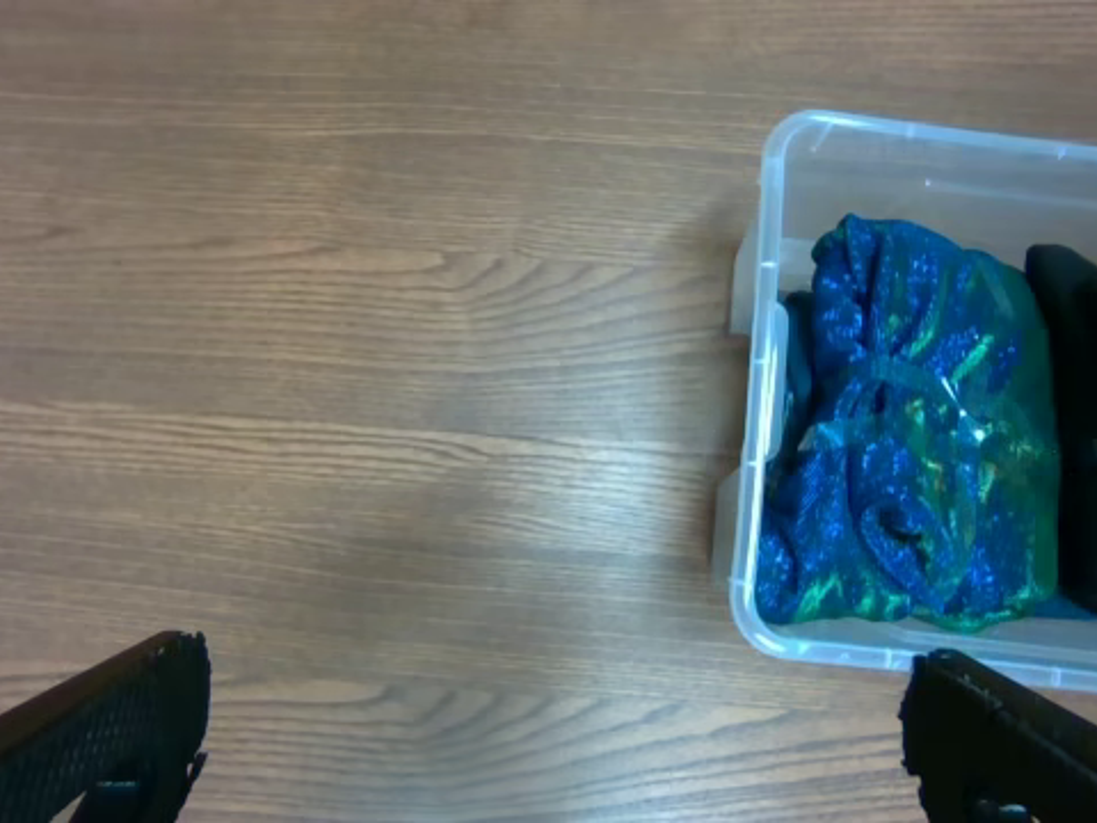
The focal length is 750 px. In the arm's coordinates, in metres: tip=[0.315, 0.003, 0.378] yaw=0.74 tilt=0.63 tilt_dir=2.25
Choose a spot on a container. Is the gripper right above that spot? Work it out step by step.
Container: at (1009, 193)
Where the gripper would land: (534, 568)
Gap right in the image: about 0.268 m
Gap up in the image: about 0.215 m
Image right, in the arm's axes = (cos(yaw), sin(yaw)) = (cos(0.74), sin(0.74)) = (0.738, 0.674)
Image up, in the arm's axes = (-sin(yaw), cos(yaw)) = (-0.674, 0.738)
Move = gap right * image right + gap up * image up = 0.268 * (0.738, 0.674) + 0.215 * (-0.674, 0.738) = (0.053, 0.339) m
Target = tip + move = (0.315, 0.003) + (0.053, 0.339) = (0.368, 0.342) m
Length of the move = sqrt(0.053^2 + 0.339^2) = 0.343 m
Lined up (within 0.02 m)? 0.343 >= 0.02, so no
